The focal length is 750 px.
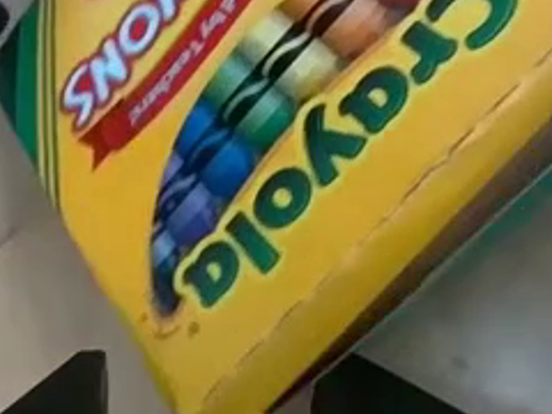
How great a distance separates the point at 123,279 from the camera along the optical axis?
108 mm

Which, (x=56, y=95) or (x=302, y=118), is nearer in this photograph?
(x=302, y=118)

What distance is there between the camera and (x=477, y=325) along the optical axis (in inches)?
4.15

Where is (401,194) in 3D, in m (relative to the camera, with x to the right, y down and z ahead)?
(0.014, -0.001, 0.090)

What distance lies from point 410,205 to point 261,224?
0.020m

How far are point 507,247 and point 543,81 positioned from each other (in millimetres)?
27

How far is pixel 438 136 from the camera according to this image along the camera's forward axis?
0.297 feet

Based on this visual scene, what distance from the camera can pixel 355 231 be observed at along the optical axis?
0.298 feet

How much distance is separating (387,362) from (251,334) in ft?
0.083

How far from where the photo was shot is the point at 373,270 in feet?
0.301

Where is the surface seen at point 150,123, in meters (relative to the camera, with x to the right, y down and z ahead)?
(-0.020, -0.013, 0.115)

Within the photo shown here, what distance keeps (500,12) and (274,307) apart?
0.042 meters

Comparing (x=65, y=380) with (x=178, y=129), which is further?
(x=178, y=129)

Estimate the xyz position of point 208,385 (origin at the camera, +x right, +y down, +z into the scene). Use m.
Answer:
(-0.009, 0.023, 0.095)

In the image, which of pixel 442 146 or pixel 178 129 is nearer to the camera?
pixel 442 146

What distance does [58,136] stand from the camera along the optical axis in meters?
0.125

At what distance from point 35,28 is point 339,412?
89 millimetres

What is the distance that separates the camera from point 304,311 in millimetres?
92

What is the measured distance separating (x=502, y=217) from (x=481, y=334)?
0.69 inches

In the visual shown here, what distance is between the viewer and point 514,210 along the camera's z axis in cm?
9.7

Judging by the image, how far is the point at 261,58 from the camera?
0.354ft
